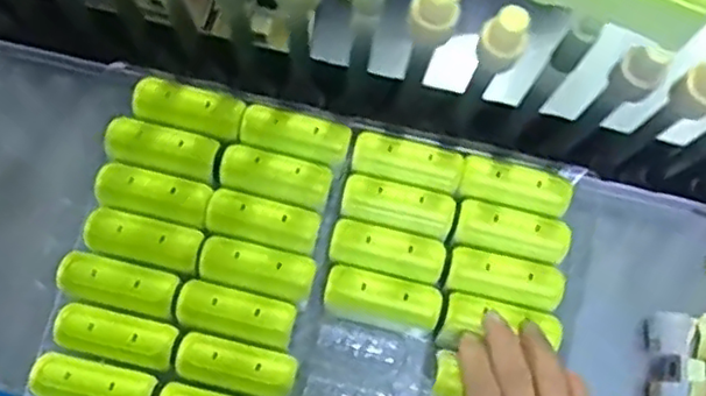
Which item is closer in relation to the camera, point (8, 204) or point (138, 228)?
point (138, 228)

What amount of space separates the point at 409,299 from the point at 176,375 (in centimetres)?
15.8

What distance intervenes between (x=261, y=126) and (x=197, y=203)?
0.069 meters

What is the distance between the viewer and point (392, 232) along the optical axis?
1.633ft

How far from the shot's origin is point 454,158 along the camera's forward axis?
510 mm

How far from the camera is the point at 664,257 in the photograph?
0.552 meters

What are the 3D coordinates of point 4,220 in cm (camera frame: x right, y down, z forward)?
(-29.8, 1.9, 62.9)

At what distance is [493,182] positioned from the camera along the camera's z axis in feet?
1.660

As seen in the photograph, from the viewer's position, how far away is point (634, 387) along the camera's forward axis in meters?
0.541

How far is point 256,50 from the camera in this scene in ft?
1.713

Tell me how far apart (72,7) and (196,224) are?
0.595 ft

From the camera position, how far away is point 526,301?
0.491 m

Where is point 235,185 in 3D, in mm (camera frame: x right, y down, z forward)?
(-81, -8, 507)

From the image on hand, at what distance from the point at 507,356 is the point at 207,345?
0.620 feet

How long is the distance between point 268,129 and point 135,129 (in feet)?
0.295

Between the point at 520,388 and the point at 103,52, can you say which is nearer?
the point at 520,388

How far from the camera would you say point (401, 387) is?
1.661ft

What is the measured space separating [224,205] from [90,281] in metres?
0.098

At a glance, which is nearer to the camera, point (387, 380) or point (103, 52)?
point (387, 380)

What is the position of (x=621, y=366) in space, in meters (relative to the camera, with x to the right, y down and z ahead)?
(0.200, 0.125, 0.548)

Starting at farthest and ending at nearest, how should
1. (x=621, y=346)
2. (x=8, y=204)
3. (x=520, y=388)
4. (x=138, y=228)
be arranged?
(x=8, y=204) > (x=621, y=346) > (x=138, y=228) > (x=520, y=388)

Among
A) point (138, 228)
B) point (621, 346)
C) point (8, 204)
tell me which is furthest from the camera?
point (8, 204)

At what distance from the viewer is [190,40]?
0.509 meters
